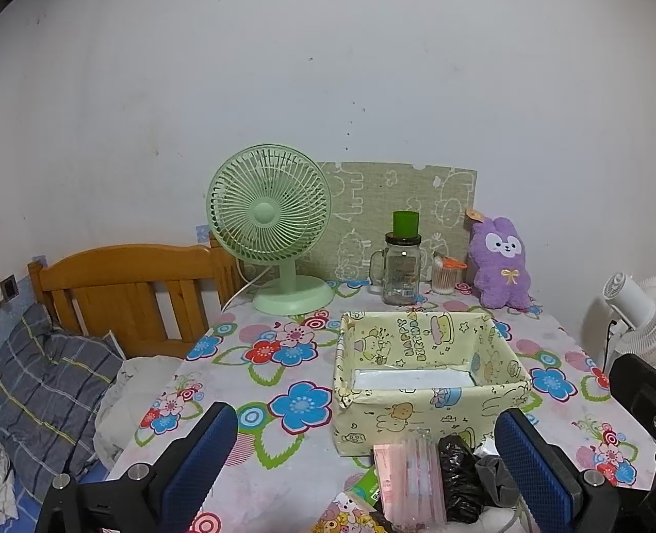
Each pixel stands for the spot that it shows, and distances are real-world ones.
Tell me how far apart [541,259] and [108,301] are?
127.1 cm

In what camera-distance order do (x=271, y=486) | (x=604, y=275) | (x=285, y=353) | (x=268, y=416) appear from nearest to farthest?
(x=271, y=486), (x=268, y=416), (x=285, y=353), (x=604, y=275)

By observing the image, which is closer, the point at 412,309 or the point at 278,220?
the point at 278,220

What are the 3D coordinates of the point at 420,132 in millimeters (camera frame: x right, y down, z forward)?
(195, -308, 648)

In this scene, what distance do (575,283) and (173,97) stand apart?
1.193 m

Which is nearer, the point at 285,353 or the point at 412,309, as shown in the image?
the point at 285,353

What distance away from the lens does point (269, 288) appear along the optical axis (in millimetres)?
686

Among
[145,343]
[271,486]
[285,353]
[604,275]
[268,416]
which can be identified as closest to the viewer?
[271,486]

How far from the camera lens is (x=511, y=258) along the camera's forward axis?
59.7cm

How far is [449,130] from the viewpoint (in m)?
0.637

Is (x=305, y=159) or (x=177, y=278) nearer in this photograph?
(x=305, y=159)

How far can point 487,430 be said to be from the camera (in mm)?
264

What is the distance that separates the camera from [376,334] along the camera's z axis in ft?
1.300

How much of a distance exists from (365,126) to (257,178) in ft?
0.995

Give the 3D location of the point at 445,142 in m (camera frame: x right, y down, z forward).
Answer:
(0.255, -0.290, 0.648)

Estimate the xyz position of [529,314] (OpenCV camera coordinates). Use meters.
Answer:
(0.421, 0.090, 0.565)

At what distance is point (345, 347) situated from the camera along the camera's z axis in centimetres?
33.8

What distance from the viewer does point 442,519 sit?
0.564 feet

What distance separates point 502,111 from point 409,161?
0.264 meters

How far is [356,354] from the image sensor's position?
0.407 meters

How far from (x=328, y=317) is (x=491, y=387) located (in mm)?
381

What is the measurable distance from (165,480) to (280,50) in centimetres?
78.7

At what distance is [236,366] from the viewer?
1.495 ft
